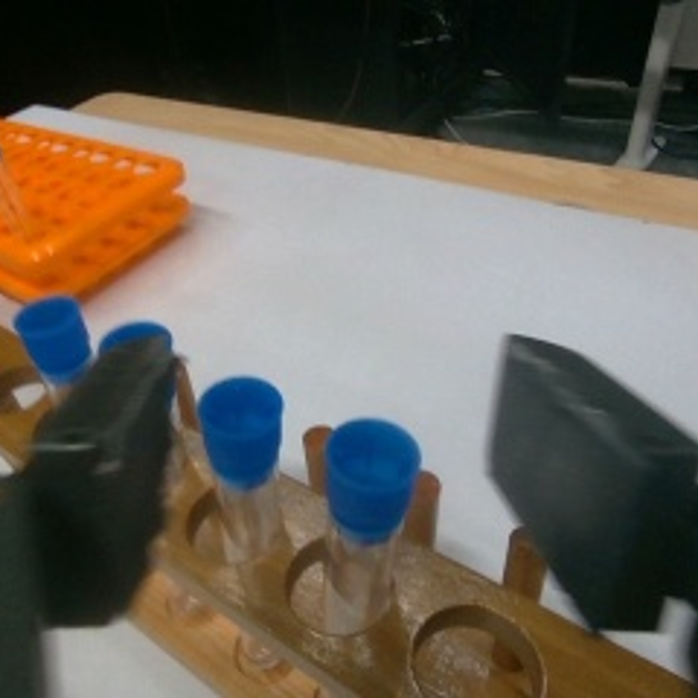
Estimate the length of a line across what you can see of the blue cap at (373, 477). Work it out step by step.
Physical size ~ 2.1 cm
Opposite edges: (373, 420), (373, 542)
Apparent size = 542 - 420 = 122 px
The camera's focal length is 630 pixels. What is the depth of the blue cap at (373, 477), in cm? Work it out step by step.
Depth = focal length * physical size / apparent size = 630 * 2.1 / 122 = 10.8 cm
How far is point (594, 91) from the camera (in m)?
1.969
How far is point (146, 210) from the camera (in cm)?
40.4
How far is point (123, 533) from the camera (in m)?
0.076
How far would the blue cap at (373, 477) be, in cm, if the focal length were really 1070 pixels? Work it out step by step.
Depth = focal length * physical size / apparent size = 1070 * 2.1 / 122 = 18.4 cm
